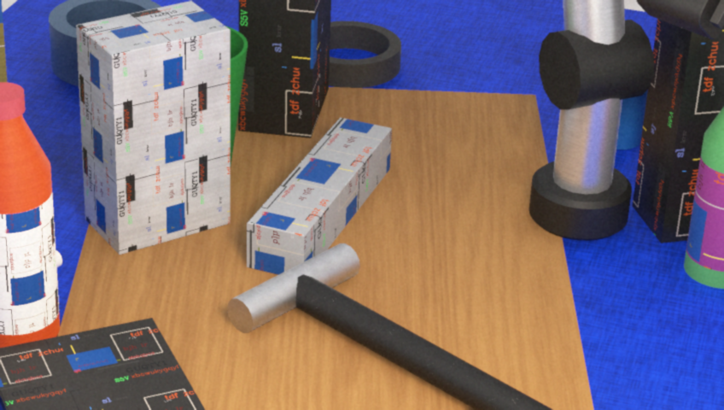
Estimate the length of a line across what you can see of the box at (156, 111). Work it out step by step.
Real span ≈ 17.8 cm
Edge pixels: (152, 9), (163, 241)
Span in the image = √((163 - 152)² + (241 - 9)²) = 232 px
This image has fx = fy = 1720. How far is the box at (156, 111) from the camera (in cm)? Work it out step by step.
Depth = focal length × real span / span in the image = 1720 × 17.8 / 232 = 132.0 cm
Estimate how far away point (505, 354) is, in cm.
121.6
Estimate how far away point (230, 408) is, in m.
1.148
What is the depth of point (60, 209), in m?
1.371
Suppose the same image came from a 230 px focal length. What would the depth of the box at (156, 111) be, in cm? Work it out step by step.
Depth = focal length × real span / span in the image = 230 × 17.8 / 232 = 17.6 cm
